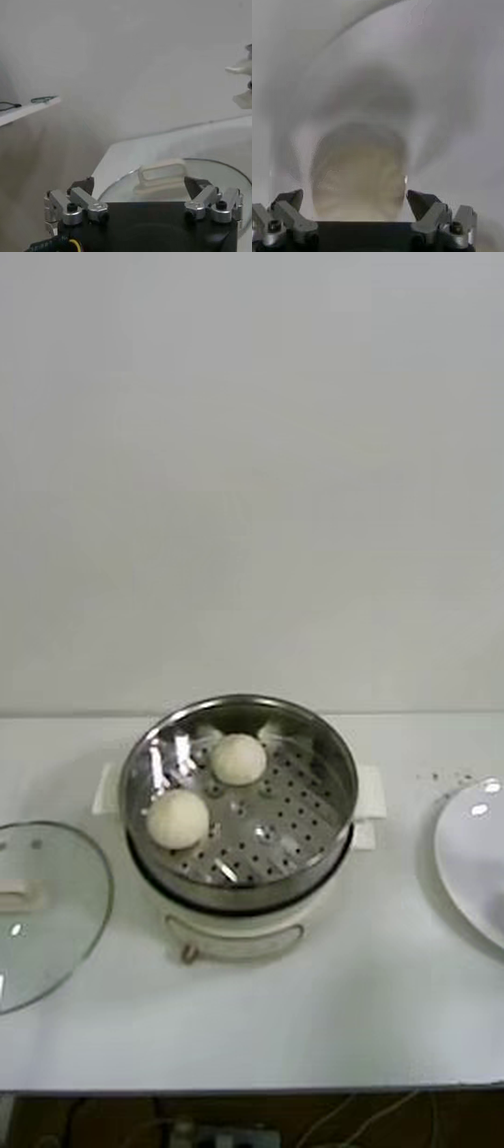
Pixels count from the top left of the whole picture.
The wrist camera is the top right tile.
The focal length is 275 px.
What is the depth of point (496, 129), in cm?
23.5
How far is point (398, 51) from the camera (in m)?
0.230
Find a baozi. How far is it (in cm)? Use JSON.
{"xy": [357, 172], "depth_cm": 24.1}
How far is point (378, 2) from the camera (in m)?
0.231
